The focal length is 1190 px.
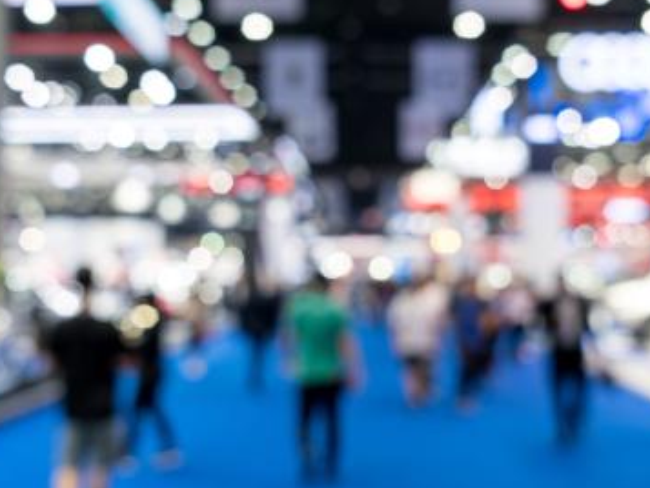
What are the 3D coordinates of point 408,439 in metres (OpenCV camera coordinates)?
(0.79, 1.85, 11.15)

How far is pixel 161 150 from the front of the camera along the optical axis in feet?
118

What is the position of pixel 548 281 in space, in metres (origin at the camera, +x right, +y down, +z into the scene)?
(4.54, 0.76, 23.94)

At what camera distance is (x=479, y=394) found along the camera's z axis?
50.8 ft

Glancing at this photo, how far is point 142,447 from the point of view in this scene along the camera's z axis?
1074cm

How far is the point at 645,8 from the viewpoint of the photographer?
83.3 feet

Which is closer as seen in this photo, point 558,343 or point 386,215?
point 558,343

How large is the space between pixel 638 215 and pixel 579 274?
18.5m

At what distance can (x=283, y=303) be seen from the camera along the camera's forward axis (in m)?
22.2

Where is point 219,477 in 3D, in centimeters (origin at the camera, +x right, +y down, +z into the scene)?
(-80, 177, 896)

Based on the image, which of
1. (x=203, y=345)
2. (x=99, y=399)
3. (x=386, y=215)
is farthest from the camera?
(x=386, y=215)

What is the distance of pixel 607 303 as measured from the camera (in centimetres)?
2594

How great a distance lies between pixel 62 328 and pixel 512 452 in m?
5.06

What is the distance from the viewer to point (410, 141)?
23.0 m

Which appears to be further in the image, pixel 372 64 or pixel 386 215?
pixel 386 215

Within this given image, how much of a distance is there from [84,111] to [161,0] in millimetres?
4846

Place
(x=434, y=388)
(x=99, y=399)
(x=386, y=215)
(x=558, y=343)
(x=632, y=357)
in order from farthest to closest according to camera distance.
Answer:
(x=386, y=215) → (x=632, y=357) → (x=434, y=388) → (x=558, y=343) → (x=99, y=399)

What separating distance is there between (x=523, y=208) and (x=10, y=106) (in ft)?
37.4

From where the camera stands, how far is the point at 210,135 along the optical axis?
2868 centimetres

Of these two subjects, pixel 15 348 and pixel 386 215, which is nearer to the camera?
pixel 15 348

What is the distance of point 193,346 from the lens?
75.4 ft

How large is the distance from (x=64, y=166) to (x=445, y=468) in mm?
26757

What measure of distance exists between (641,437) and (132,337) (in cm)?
493
